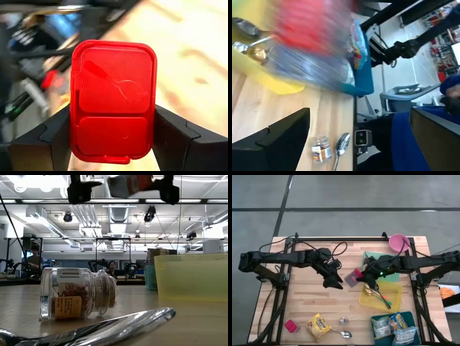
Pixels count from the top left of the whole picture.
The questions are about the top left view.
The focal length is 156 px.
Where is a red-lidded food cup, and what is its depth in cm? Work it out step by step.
Pixel: (112, 107)
Opposite edges: (70, 100), (154, 104)
Size in the image = √((154 − 70)² + (104 − 100)²) = 84 px
True size ≈ 4.7 cm
Depth = focal length × true size / size in the image = 156 × 4.7 / 84 = 8.7 cm
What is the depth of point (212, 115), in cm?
28.4
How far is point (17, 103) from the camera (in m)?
0.76
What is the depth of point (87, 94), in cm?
8.5
